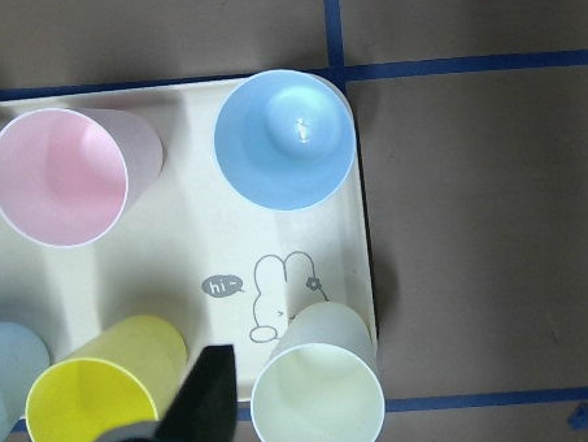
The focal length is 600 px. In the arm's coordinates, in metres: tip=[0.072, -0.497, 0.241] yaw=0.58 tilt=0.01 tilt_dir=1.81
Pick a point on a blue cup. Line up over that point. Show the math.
Blue cup: pixel (284, 134)
Spot straight below the gripper: (398, 186)
Error right in the picture ~ -0.075 m
Error up in the picture ~ 0.039 m
Picture right, in the arm's axes = (cos(yaw), sin(yaw)) = (cos(0.58), sin(0.58)) = (0.836, 0.548)
Picture up, in the arm's axes = (-sin(yaw), cos(yaw)) = (-0.548, 0.836)
Move = error right * picture right + error up * picture up = -0.075 * (0.836, 0.548) + 0.039 * (-0.548, 0.836) = (-0.084, -0.008) m
Goal = tip + move = (0.072, -0.497) + (-0.084, -0.008) = (-0.012, -0.505) m
Length of the move = sqrt((-0.084)**2 + (-0.008)**2) = 0.084 m
Lined up before moving (within 0.02 m)? 0.084 >= 0.02, so no
